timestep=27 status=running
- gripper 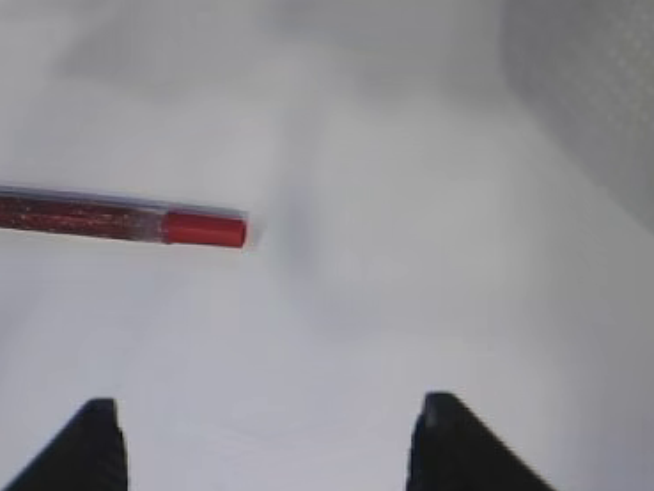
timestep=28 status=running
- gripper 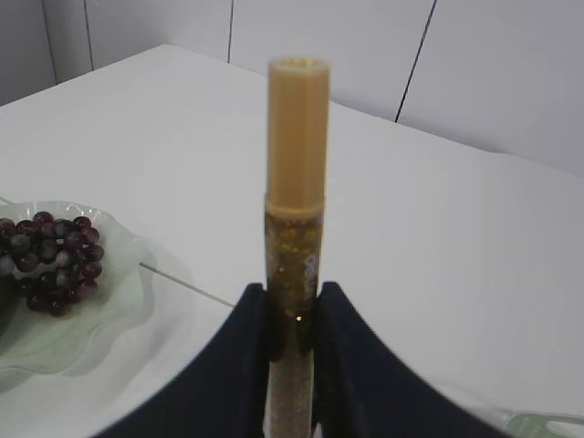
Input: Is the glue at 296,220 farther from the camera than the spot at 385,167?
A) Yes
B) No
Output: B) No
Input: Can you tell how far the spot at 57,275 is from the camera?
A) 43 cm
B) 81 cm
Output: A) 43 cm
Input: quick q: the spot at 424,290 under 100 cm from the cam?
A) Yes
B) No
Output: A) Yes
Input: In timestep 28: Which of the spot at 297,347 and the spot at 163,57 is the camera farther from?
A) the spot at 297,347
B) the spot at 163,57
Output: B) the spot at 163,57
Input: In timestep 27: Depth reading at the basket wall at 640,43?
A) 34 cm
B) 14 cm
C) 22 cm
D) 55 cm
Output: A) 34 cm
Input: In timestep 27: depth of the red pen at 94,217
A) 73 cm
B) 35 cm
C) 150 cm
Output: B) 35 cm
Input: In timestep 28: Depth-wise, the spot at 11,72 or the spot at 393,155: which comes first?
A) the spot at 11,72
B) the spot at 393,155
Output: B) the spot at 393,155
